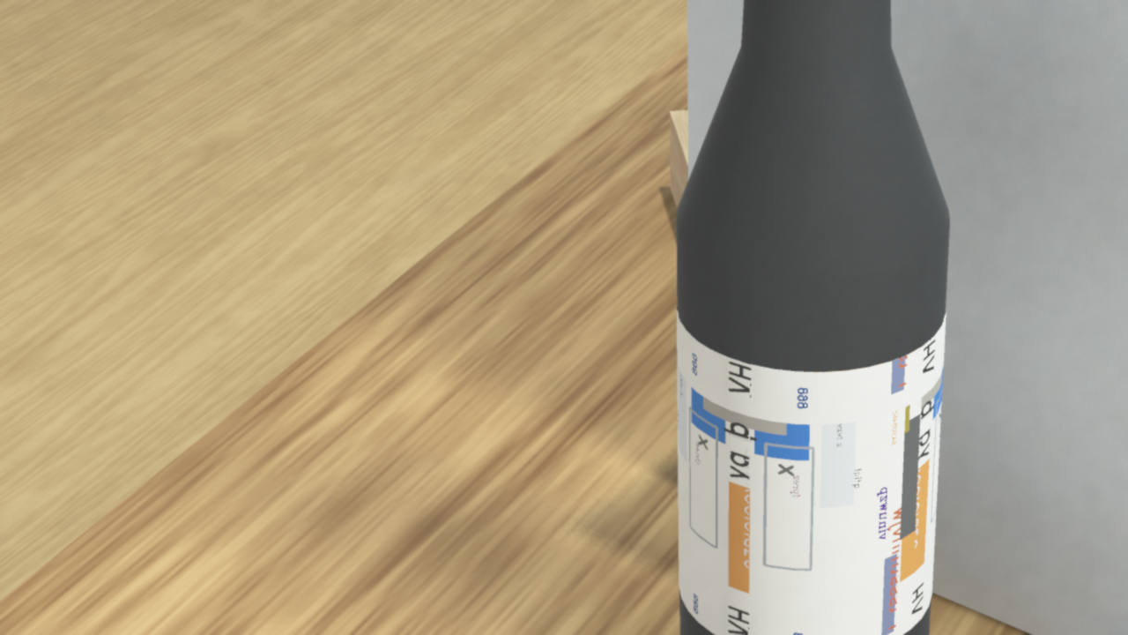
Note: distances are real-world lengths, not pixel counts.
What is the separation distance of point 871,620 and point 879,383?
0.062 m

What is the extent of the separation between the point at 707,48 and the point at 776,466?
137mm

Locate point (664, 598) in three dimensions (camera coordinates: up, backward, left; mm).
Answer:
(-75, -656, -27)

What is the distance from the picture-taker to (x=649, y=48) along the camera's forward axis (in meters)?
2.579

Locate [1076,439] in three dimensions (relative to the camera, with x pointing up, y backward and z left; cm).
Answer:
(-3.0, -60.1, -12.5)

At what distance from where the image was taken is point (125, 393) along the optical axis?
6.464 ft

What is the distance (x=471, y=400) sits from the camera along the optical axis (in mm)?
751

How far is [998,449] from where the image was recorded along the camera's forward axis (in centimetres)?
61.9

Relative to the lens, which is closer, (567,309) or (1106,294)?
(1106,294)

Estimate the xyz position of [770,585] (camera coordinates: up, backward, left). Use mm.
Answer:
(-60, -556, -47)

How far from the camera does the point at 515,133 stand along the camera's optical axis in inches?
94.33

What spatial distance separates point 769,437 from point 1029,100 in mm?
105

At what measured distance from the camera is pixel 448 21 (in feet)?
8.732

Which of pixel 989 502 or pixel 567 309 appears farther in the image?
pixel 567 309

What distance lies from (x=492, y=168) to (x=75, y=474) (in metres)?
0.608

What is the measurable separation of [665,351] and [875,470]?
0.235m

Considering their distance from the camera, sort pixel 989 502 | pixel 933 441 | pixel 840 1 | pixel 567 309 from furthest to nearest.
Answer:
pixel 567 309, pixel 989 502, pixel 933 441, pixel 840 1

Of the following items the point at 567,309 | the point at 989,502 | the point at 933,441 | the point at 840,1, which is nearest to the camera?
the point at 840,1

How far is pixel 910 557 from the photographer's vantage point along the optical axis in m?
0.562

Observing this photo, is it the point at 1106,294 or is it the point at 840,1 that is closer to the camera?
the point at 840,1

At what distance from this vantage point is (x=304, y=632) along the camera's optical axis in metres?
0.647

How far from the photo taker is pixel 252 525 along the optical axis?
69.3cm

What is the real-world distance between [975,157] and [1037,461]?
80mm
